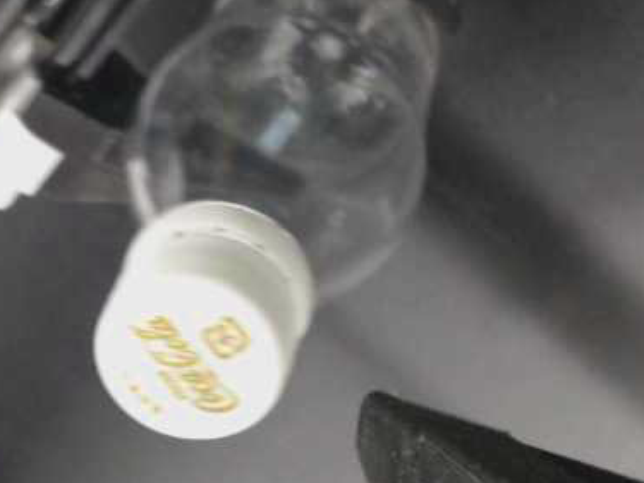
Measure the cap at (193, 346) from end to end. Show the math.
Physical span ≈ 3.9 cm
Endpoints: (160, 432), (248, 208)
Span in pixels = √((248 − 160)² + (432 − 208)²) = 241 px
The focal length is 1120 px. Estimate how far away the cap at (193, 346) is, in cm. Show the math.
Distance = focal length × physical span / span in pixels = 1120 × 3.9 / 241 = 18.1 cm
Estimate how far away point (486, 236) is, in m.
0.360
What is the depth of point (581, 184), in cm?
34.2
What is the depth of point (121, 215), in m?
0.400
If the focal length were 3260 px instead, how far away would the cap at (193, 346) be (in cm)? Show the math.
Distance = focal length × physical span / span in pixels = 3260 × 3.9 / 241 = 52.8 cm
